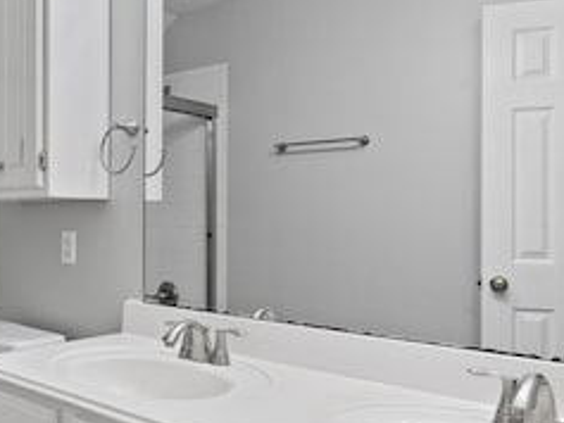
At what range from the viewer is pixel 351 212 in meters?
1.54

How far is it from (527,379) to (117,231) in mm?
1287

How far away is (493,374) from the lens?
133 centimetres

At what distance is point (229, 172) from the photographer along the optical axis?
174 cm

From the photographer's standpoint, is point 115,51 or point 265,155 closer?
point 265,155

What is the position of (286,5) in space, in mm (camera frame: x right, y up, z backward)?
(-5, 510, -1626)

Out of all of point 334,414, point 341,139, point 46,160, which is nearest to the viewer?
point 334,414

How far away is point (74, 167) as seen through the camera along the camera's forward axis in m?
1.92

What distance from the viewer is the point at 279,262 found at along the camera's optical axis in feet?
5.41

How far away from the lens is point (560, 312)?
1323 millimetres

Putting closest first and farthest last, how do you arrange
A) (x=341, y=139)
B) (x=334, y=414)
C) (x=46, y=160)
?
1. (x=334, y=414)
2. (x=341, y=139)
3. (x=46, y=160)

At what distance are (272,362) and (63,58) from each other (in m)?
1.10

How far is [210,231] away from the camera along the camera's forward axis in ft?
5.88

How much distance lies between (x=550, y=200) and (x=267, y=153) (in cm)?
64

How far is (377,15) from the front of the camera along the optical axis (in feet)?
4.95

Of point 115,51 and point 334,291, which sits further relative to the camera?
point 115,51

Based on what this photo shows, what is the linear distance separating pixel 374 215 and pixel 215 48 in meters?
0.66

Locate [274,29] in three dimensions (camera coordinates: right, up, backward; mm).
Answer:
(-34, 459, -1645)

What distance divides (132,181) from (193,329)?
0.59 metres

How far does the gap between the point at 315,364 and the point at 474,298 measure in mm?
395

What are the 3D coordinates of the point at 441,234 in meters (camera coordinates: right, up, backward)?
(0.32, -0.05, -1.44)

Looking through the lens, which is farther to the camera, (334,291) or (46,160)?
(46,160)

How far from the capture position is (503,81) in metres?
1.38
